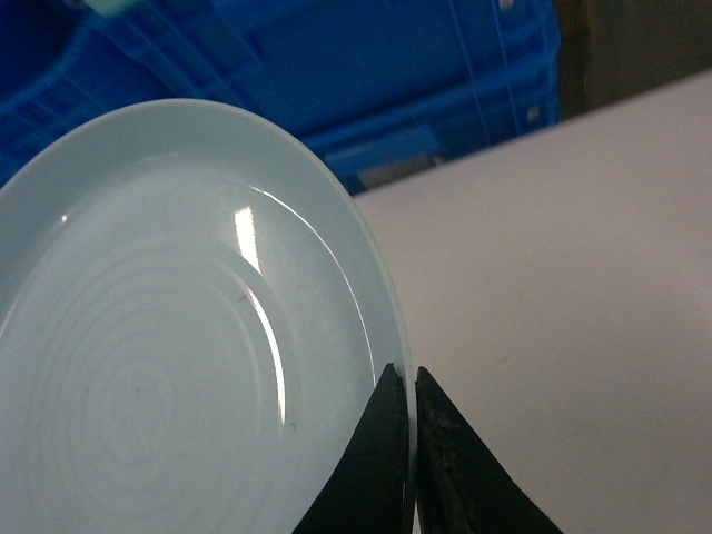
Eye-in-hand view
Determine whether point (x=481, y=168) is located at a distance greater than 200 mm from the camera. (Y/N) Y.
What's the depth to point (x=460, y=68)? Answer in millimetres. Maybe 349 mm.
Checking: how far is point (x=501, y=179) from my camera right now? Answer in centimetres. About 36.6 cm from the camera.
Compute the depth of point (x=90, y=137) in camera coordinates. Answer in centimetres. Around 13.9 cm.
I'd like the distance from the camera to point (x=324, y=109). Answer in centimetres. Looks like 38.8 cm.
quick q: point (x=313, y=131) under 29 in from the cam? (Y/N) Y.
